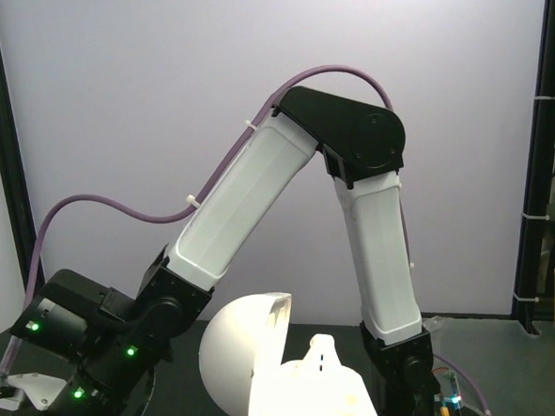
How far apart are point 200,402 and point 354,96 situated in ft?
1.838

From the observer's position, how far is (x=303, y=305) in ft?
2.730

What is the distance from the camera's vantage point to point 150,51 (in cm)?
77.9

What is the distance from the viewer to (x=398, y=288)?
1.414 feet

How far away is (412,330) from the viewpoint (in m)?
0.443

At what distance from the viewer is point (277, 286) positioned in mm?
834

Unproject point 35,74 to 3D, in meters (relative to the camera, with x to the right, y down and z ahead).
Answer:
(-0.465, -0.257, 0.827)

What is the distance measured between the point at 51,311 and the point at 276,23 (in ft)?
1.910

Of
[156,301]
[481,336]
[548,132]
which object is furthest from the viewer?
[481,336]

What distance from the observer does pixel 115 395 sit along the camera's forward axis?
388 millimetres

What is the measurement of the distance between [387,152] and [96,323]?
1.015ft

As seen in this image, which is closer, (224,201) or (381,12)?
(224,201)

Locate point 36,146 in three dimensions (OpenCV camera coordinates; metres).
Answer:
(-0.484, -0.124, 0.862)

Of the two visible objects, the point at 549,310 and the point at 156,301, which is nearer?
the point at 156,301

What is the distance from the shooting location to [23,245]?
88.6cm

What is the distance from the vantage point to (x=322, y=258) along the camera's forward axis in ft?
2.642

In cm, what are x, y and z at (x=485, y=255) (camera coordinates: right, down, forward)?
(40.0, 9.2, 75.0)

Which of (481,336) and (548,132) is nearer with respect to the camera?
(548,132)

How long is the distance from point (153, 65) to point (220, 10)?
0.160 metres

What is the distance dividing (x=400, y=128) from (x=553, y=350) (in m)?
0.537

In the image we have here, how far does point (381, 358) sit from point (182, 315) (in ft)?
0.738

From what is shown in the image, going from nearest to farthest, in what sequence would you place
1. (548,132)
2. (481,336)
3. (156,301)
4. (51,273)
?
(156,301)
(548,132)
(481,336)
(51,273)

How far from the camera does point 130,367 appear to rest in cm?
38.6
